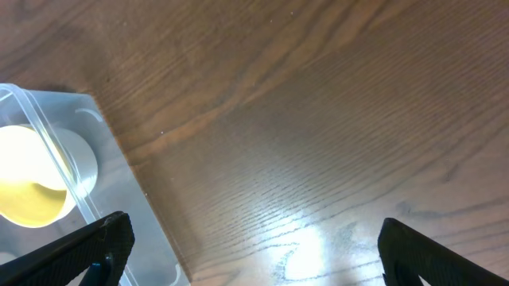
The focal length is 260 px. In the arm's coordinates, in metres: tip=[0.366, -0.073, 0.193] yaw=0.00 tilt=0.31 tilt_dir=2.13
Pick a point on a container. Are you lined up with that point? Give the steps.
Container: pixel (60, 114)
Going straight down, the gripper lands at: (283, 143)
Offset right in the image ≈ -0.239 m
Offset up in the image ≈ 0.032 m
Image right, in the arm's axes = (cos(yaw), sin(yaw)) = (cos(0.00), sin(0.00)) = (1.000, 0.000)
Image up, in the arm's axes = (-sin(yaw), cos(yaw)) = (0.000, 1.000)
Move = offset right × image right + offset up × image up = -0.239 × (1.000, 0.000) + 0.032 × (0.000, 1.000) = (-0.239, 0.032) m
Target = tip + move = (0.366, -0.073) + (-0.239, 0.032) = (0.127, -0.041) m
Distance to move = √((-0.239)² + 0.032²) = 0.241 m
Lined up (within 0.02 m)? 0.241 ≥ 0.02, so no
